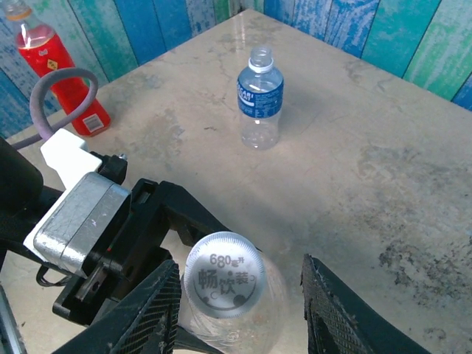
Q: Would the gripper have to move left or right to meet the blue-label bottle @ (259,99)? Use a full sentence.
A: To reach the blue-label bottle @ (259,99), the hand has to go right.
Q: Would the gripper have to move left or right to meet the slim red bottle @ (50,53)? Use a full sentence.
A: To reach the slim red bottle @ (50,53), the hand has to go left.
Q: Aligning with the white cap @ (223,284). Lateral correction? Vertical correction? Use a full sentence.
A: To center the white cap @ (223,284) on the tool axis, the gripper moves 6 millimeters to the left and 3 millimeters down.
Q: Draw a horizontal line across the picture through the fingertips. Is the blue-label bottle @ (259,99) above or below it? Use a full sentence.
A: In the picture, the blue-label bottle @ (259,99) is above the fingertips.
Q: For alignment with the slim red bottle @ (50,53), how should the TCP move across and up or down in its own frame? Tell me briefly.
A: Move 258 millimeters to the left and 40 millimeters up.
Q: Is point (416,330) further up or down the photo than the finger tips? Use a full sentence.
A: In the photo, point (416,330) appears further down.
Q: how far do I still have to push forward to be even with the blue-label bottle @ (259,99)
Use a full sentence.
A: The forward distance from the fingertips along the approach axis to the blue-label bottle @ (259,99) is 314 millimeters.
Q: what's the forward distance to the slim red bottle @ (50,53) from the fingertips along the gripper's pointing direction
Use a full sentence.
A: The forward offset of the slim red bottle @ (50,53) from the gripper's fingertips along the gripper's pointing direction is 347 millimeters.
